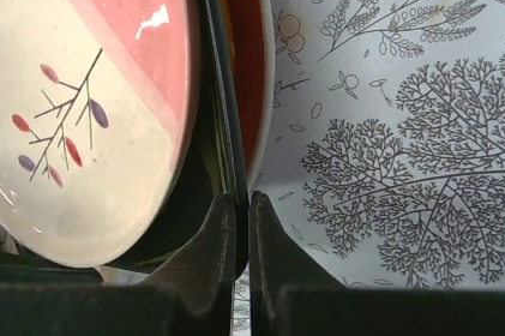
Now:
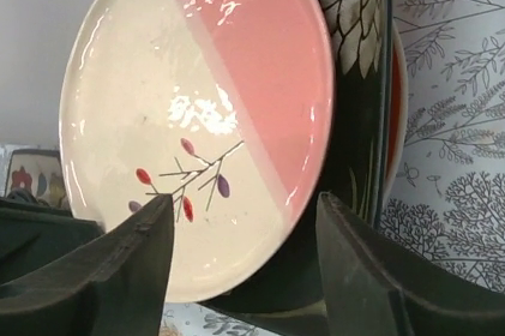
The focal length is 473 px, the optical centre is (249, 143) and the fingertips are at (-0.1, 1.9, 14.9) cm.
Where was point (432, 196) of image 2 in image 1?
[380, 106]
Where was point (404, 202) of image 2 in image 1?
[348, 120]
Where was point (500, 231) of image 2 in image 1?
[472, 134]
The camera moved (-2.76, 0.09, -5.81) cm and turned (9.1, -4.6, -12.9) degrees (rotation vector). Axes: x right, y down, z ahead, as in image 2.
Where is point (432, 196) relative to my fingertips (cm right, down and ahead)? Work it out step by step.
Match in image 1: (380, 106)
Lens distortion: small
Without the rotation = (380, 106) rotated by (-9.1, 4.6, 12.9) degrees = (419, 216)
Shift in y = 216 - 196 = 20 px
Pixels from centre = 216 - 143 = 73 px
Depth = (focal length × move down - pixels from centre × move ahead) / shift = (473 × 0.09 - 73 × (-5.81)) / 20 = (42.57 - (-424.13)) / 20 = 466.7 / 20 = 23.3 cm
Right of the camera = (x - centre x) × depth / focal length = (432 - 249) × 23.3 / 473 = 9.0 cm
Down from the camera = (y - centre y) × depth / focal length = (196 - 143) × 23.3 / 473 = 2.6 cm
Offset = (right, down, depth) - fingertips = (9.0, 2.6, 23.3) - (-0.1, 1.9, 14.9) = (9.1, 0.7, 8.4) cm
Between the fingers? no
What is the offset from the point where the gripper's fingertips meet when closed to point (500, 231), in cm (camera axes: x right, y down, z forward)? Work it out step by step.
Match in image 1: (472, 134)
Lens distortion: small
Without the rotation = (472, 134) rotated by (-9.1, 4.6, 12.9) degrees = (512, 268)
Shift in y = 268 - 231 = 37 px
Pixels from centre = 268 - 143 = 125 px
Depth = (focal length × move down - pixels from centre × move ahead) / shift = (473 × 0.09 - 125 × (-5.81)) / 37 = (42.57 - (-726.25)) / 37 = 768.82 / 37 = 20.8 cm
Right of the camera ≈ 11.2 cm
Down from the camera ≈ 3.9 cm
Offset = (right, down, depth) - fingertips = (11.2, 3.9, 20.8) - (-0.1, 1.9, 14.9) = (11.3, 2.0, 5.9) cm
Between the fingers? no
